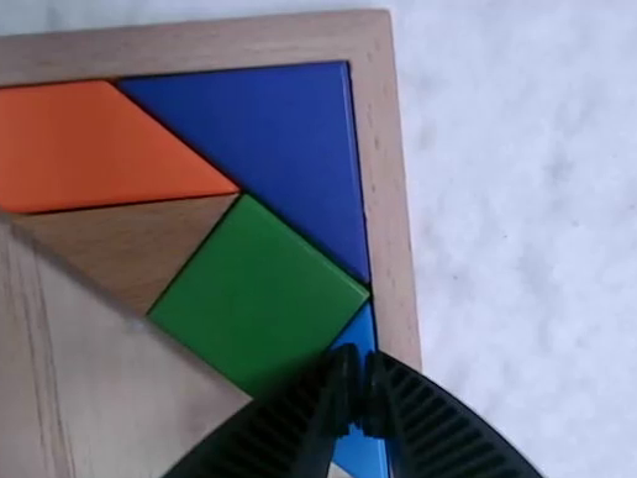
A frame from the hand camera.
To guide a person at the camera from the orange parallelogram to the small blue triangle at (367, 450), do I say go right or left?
Right.

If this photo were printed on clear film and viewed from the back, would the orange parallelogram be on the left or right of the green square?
Right.

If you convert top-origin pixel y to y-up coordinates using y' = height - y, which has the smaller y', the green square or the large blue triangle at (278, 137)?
The green square.

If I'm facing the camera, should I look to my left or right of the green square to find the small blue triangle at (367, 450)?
Left.

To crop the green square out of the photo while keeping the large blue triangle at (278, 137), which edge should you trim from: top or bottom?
Bottom.

